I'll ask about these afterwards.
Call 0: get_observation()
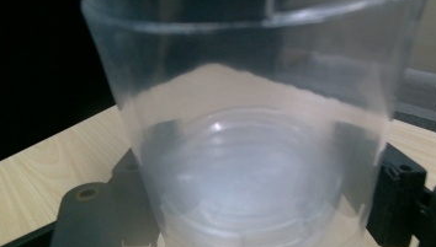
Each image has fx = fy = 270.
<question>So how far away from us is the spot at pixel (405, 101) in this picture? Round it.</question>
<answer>55 in</answer>
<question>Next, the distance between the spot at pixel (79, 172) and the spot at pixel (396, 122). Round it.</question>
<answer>17 in</answer>
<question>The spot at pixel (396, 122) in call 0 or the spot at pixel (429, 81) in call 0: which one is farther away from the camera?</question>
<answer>the spot at pixel (429, 81) in call 0</answer>
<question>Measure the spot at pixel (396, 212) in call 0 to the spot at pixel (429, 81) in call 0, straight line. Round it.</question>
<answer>63 in</answer>
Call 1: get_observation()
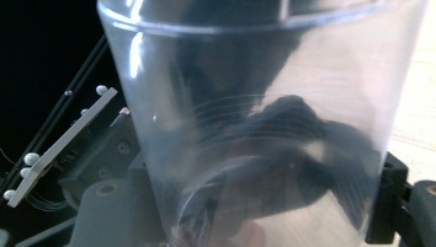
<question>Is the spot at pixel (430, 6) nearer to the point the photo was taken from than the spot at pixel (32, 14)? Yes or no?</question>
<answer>yes</answer>
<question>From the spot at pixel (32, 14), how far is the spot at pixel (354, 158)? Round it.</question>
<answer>45 in</answer>
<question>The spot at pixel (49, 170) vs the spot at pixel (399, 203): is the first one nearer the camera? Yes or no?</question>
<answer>no</answer>
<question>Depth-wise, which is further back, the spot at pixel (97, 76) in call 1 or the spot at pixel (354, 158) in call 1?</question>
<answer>the spot at pixel (97, 76) in call 1</answer>
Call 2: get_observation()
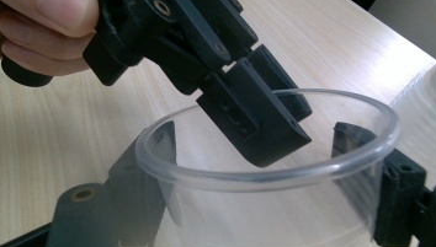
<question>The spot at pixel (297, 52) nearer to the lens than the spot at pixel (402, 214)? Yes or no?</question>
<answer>no</answer>
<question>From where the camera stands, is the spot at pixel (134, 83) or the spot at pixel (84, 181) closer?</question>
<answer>the spot at pixel (84, 181)</answer>
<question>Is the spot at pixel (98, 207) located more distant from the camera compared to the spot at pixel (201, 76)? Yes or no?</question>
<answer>no</answer>
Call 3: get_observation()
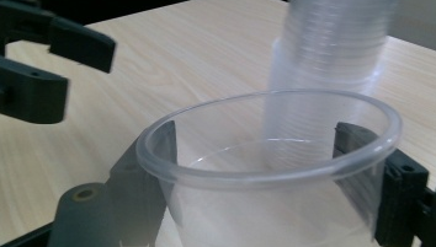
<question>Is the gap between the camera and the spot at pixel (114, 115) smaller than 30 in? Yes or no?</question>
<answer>yes</answer>
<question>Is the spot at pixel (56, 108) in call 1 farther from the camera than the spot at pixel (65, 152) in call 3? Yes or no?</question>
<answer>yes</answer>
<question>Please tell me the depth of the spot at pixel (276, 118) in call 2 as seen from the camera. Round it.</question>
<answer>3 in</answer>
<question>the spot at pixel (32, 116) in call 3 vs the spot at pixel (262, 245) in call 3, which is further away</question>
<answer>the spot at pixel (32, 116) in call 3</answer>
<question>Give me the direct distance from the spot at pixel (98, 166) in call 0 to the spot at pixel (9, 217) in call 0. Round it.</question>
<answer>4 in</answer>
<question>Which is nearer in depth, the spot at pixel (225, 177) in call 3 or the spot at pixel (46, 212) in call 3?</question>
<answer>the spot at pixel (225, 177) in call 3</answer>
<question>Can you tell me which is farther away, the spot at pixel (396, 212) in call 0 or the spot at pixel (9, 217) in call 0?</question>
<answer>the spot at pixel (9, 217) in call 0</answer>
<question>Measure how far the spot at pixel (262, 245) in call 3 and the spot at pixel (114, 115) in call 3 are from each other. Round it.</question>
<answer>9 in</answer>
